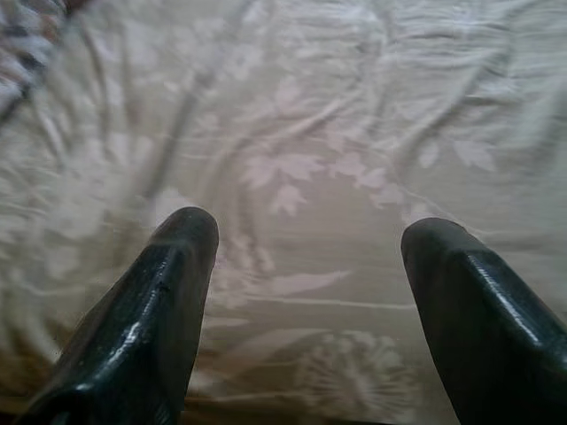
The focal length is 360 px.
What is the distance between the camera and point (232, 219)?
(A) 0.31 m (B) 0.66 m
(A)
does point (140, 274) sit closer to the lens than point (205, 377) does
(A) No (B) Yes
(B)
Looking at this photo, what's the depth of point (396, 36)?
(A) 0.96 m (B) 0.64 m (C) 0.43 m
(C)
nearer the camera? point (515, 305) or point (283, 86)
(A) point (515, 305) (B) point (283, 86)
(A)
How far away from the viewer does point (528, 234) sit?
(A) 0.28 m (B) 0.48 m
(A)
